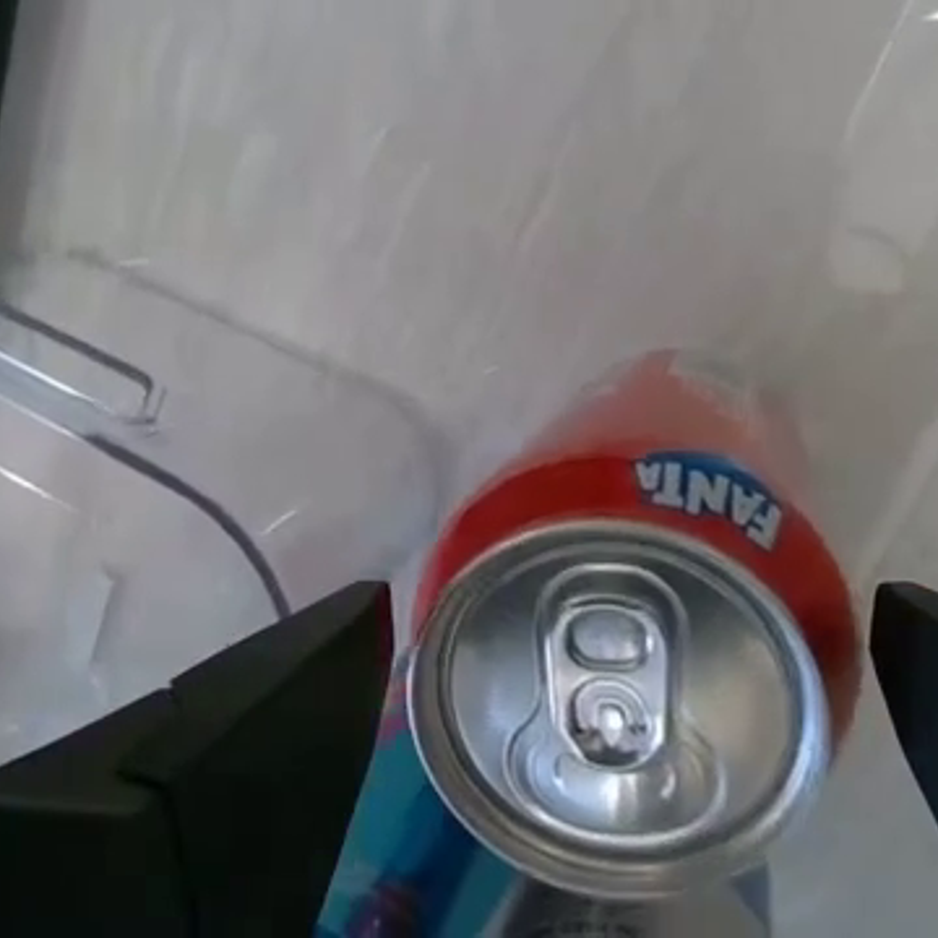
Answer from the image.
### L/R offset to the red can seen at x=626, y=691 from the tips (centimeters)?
Left 0.3 cm.

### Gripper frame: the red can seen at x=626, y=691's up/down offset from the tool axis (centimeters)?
Down 0.1 cm.

